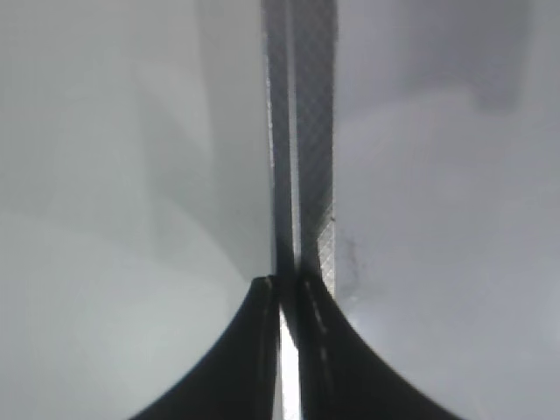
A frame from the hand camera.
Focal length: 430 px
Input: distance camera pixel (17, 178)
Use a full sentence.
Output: The camera's distance to pixel (17, 178) comes out to 0.127 meters.
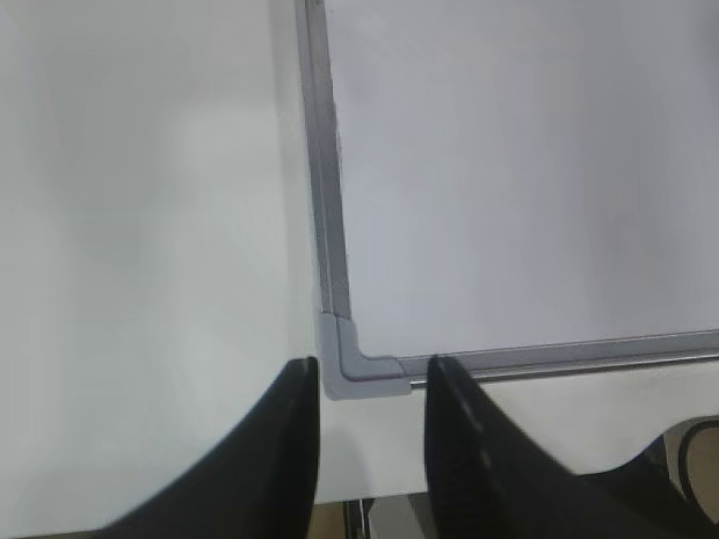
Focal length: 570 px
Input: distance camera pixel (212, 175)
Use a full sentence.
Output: The camera's distance to pixel (212, 175) comes out to 0.339 meters.
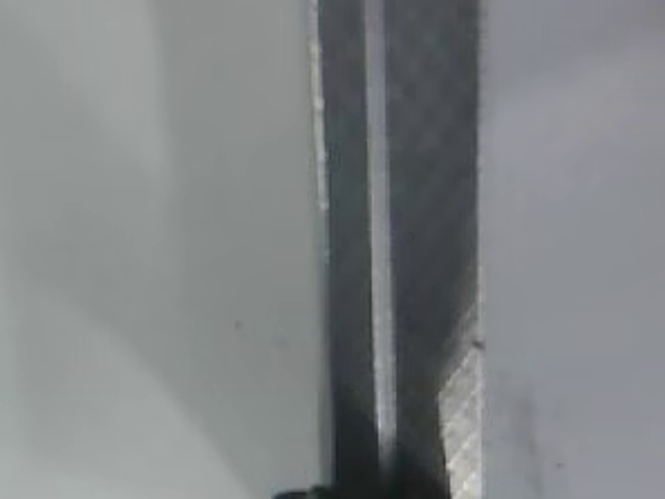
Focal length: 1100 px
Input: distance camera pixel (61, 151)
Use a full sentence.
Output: The camera's distance to pixel (61, 151) comes out to 0.125 meters.
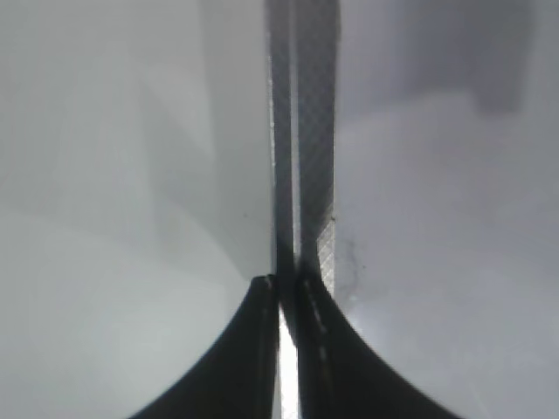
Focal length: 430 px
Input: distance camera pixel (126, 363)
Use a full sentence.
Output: The camera's distance to pixel (126, 363) comes out to 0.150 meters.
